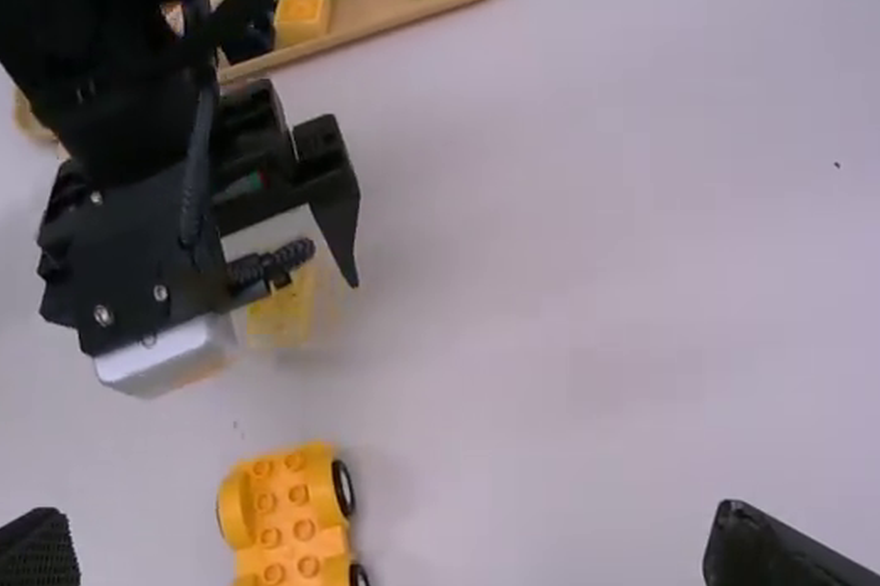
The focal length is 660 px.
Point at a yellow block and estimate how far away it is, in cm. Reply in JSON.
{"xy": [304, 14], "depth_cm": 45.1}
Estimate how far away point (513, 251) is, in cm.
36.6
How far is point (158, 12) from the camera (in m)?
0.215
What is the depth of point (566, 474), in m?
0.307
